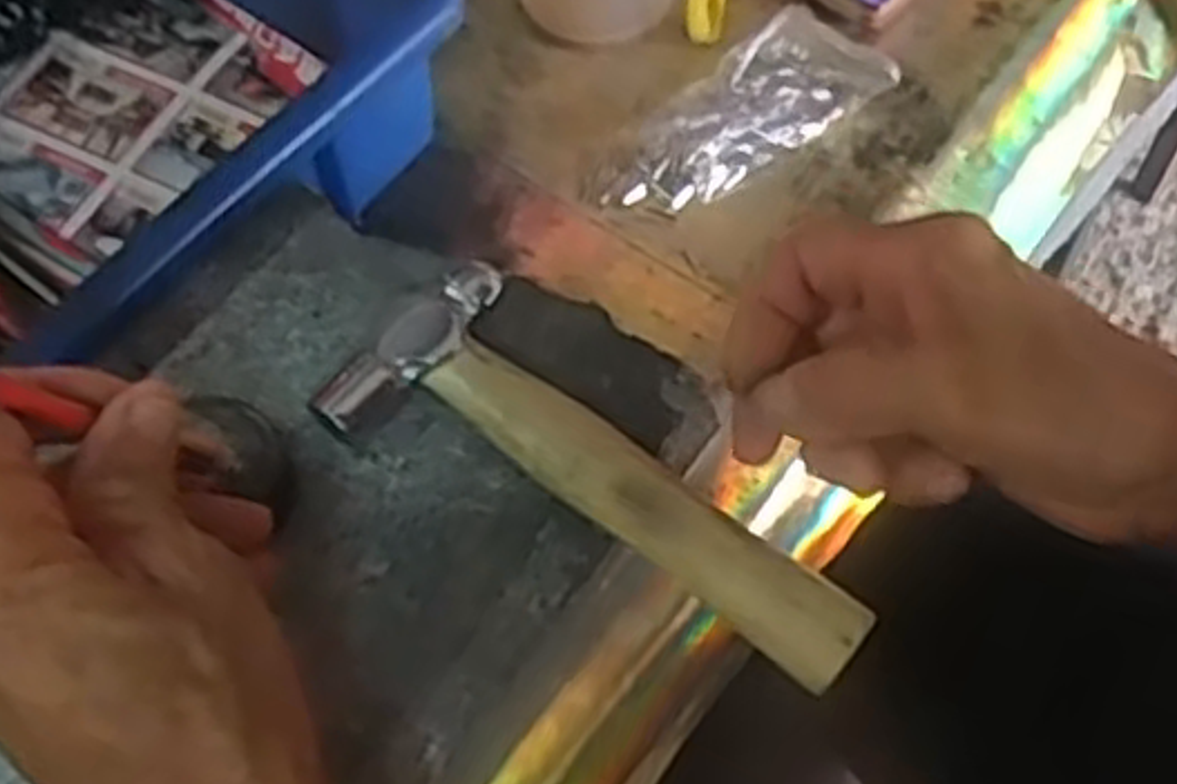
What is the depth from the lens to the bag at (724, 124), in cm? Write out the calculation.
Edges: (601, 208), (853, 39)
Actual size parallel to the image plane: about 11.0 cm
Size in the image = sqrt((853 - 601)^2 + (208 - 39)^2) = 303 px
Focal length: about 1330 px
Distance = focal length * actual size / size in the image = 1330 * 11.0 / 303 = 48.3 cm
